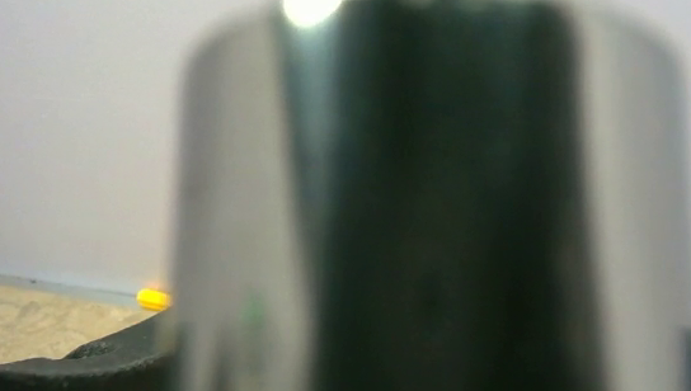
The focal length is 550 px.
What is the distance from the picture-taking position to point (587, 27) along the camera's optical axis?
1.190 feet

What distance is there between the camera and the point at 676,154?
1.260 ft

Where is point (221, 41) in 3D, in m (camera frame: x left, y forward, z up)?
(0.098, 0.459, 0.124)

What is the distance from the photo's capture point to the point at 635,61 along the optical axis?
36.0cm

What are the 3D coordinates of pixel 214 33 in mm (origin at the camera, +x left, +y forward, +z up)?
(103, 455, 129)

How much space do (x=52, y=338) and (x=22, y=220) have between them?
0.470 feet

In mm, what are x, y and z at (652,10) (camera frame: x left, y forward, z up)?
(-201, 335, 122)

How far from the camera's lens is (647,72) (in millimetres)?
361

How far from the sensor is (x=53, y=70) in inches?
20.89

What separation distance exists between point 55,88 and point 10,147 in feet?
0.371

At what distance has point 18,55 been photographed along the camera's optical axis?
53.5 cm

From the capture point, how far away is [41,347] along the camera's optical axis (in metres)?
0.622

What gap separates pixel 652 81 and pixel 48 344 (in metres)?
0.633

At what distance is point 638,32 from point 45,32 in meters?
0.482

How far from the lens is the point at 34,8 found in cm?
49.7

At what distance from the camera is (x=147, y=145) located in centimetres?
54.9
